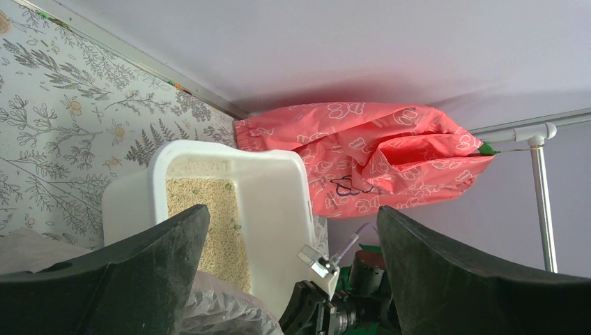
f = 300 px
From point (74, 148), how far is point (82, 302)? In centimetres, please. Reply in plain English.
It's about 36.8 centimetres.

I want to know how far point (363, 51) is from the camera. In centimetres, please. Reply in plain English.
I'd estimate 48.9 centimetres.

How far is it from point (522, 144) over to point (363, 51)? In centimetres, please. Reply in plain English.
approx 38.1 centimetres

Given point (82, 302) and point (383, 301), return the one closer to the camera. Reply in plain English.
Point (82, 302) is nearer.

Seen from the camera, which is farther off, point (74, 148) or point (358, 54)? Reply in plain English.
Point (358, 54), I'd say.

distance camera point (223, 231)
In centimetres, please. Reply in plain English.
53.7 centimetres from the camera.

